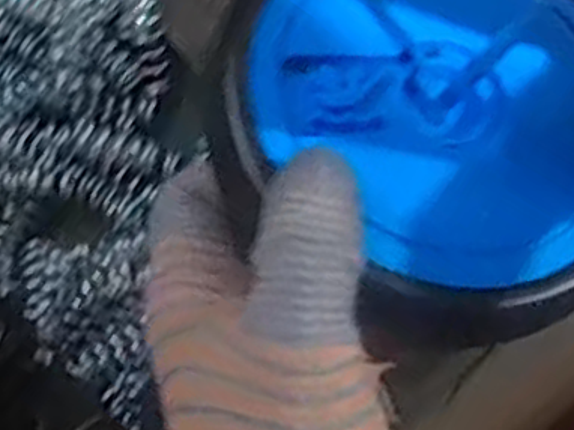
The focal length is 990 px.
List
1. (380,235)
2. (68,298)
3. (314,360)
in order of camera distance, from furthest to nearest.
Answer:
1. (68,298)
2. (380,235)
3. (314,360)

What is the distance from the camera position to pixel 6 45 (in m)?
0.398

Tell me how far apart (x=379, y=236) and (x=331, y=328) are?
3.7 centimetres

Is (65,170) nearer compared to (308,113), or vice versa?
(308,113)

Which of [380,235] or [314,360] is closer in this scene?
[314,360]

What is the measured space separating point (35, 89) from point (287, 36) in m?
0.135

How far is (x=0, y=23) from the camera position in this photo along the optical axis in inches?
15.62

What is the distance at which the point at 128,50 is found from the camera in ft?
1.288

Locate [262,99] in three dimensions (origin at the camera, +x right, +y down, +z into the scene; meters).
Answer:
(-0.007, -0.032, 0.272)

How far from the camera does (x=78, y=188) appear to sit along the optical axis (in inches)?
15.31

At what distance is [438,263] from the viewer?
10.38 inches

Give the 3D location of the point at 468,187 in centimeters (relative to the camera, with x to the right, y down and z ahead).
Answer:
(5.0, -0.8, 27.5)

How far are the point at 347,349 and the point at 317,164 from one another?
46 millimetres

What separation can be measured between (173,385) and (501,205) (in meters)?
0.101

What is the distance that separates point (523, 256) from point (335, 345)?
66 millimetres

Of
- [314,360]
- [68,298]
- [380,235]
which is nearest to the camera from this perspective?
[314,360]

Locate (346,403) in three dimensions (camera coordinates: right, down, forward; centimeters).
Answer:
(1.4, 4.3, 23.5)

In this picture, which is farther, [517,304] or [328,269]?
[517,304]

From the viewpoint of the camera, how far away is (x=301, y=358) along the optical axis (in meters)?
0.232

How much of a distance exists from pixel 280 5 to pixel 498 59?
0.217 ft

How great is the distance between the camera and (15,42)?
1.303 feet

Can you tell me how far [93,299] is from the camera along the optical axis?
0.371m

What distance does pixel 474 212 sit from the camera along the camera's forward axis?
0.894 ft
